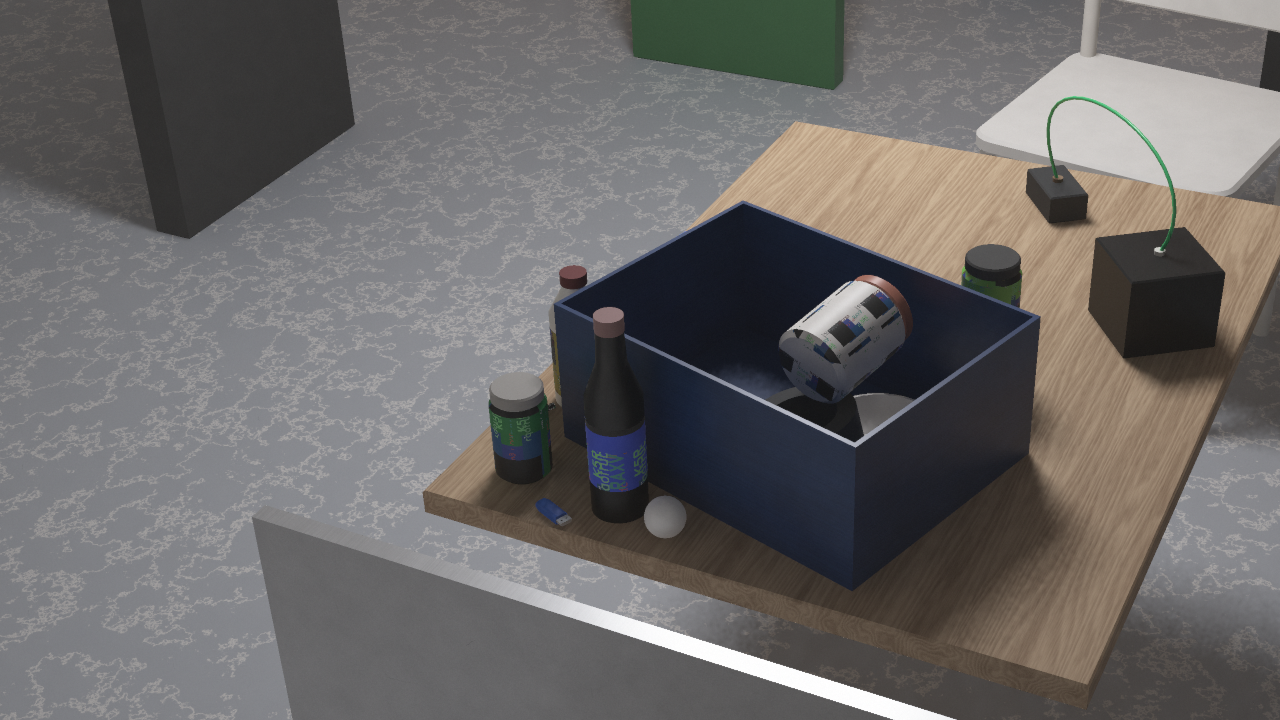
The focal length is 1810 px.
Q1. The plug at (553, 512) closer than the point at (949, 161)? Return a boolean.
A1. true

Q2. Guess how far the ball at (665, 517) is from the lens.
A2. 1.80 metres

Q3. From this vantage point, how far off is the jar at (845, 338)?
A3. 1.81 metres

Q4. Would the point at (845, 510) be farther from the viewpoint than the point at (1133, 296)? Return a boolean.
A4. false

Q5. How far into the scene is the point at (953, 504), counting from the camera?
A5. 1.83 metres

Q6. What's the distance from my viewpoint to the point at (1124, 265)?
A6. 2.04 metres

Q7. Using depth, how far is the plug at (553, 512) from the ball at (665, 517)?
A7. 0.13 metres

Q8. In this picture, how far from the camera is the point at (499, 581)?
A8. 1.57 metres

